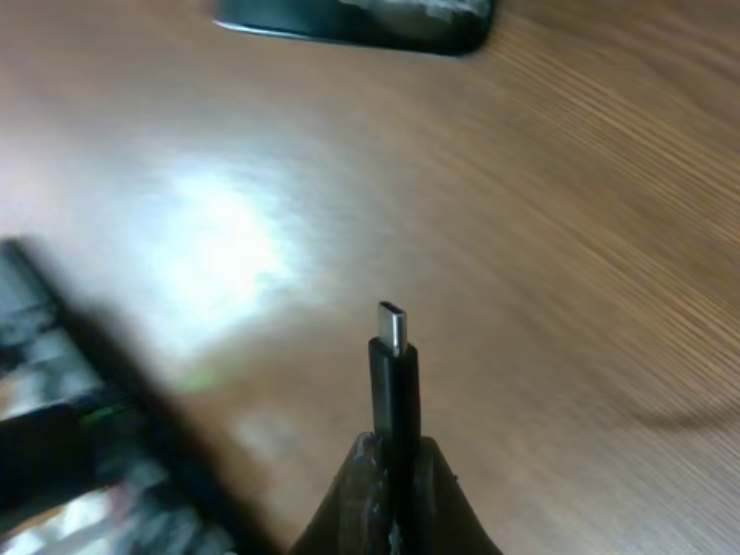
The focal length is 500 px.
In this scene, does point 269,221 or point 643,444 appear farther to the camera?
point 269,221

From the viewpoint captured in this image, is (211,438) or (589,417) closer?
(589,417)

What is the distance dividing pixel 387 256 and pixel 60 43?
0.304m

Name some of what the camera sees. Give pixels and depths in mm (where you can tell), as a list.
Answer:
- connector (396, 370): 92 mm
- phone (364, 19)

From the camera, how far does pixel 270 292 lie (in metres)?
0.288

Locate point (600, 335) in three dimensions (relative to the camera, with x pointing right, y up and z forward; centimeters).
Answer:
(9.4, -2.4, 19.7)

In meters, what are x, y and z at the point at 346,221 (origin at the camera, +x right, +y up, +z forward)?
(-0.012, 0.029, 0.256)

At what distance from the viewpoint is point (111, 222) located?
1.181 feet

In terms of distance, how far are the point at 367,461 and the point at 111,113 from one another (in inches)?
13.71

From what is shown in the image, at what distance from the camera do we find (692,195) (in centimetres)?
17.6

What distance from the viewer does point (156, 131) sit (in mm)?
326

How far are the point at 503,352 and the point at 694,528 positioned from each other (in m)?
0.099

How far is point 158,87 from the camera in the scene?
32.1 cm

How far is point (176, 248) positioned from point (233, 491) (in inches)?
6.20

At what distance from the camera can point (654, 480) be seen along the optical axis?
0.627 ft

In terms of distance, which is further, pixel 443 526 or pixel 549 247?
pixel 549 247

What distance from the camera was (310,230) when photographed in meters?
0.269

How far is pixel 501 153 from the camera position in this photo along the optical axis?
0.211m
